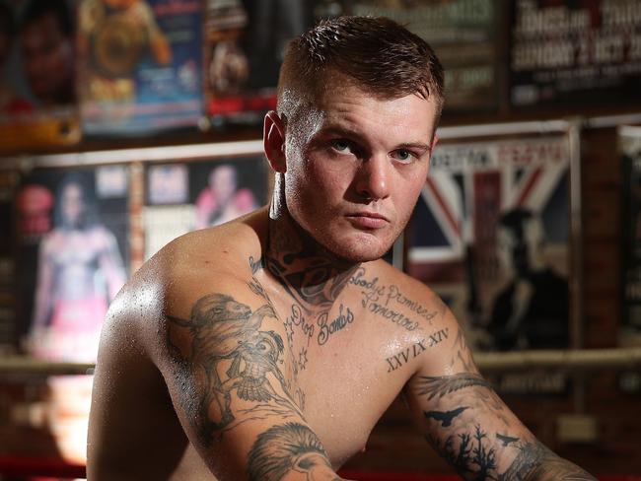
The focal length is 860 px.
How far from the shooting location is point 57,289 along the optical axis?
436 centimetres

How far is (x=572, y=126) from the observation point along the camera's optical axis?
3.61 m

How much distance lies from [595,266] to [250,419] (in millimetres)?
2773

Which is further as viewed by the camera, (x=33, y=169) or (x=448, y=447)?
(x=33, y=169)

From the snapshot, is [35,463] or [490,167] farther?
[490,167]

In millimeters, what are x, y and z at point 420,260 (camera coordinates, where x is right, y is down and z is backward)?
(437, 88, -3764)

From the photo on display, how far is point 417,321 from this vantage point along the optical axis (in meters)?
1.66

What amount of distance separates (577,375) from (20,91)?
124 inches

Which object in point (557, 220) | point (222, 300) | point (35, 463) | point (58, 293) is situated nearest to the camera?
point (222, 300)

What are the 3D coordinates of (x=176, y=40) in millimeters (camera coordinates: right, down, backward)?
(-712, -983, -4242)

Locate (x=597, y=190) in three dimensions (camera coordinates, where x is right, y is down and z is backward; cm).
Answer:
(116, -21, -362)

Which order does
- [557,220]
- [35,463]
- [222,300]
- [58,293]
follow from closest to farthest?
[222,300] → [35,463] → [557,220] → [58,293]

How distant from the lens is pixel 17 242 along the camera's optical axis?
14.6 ft

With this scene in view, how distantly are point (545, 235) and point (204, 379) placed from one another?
2.70 meters

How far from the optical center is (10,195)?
448 cm

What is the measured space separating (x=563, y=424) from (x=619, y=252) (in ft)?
2.48

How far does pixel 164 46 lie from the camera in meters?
4.27

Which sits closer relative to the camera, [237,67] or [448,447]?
[448,447]

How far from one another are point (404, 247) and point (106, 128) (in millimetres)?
1651

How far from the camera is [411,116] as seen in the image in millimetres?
1334

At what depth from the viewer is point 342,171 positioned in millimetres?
1324

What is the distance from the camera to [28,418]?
4.45m

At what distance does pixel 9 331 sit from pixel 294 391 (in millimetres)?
3384
